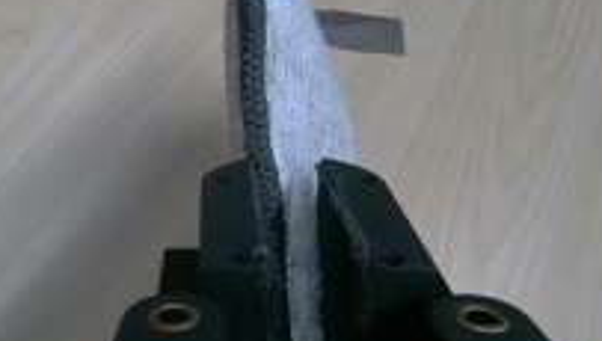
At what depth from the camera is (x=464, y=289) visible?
0.690 ft

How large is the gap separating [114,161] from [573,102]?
0.657ft

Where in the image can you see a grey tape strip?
(360,34)

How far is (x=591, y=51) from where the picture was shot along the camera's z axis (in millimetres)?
315

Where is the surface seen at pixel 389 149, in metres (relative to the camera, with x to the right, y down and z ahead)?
(0.031, -0.007, 0.234)

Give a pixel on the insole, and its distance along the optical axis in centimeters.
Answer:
(292, 63), 13.4 centimeters

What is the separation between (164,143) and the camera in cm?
19.9

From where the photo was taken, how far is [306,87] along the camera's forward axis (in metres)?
0.135

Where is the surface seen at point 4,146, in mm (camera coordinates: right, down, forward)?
(-86, -7, 178)

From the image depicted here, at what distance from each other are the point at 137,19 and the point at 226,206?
0.153 meters

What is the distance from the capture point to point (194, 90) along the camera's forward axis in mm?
216

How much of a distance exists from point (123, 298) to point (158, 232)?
23 mm

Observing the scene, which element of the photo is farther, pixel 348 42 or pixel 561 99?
pixel 561 99

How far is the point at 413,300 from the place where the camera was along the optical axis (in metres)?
0.078

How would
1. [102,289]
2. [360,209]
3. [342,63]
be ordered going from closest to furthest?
[360,209]
[102,289]
[342,63]

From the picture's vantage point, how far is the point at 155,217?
18.4cm

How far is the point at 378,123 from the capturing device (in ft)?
0.785

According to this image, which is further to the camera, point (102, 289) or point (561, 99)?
point (561, 99)

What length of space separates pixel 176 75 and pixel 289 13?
0.083 m
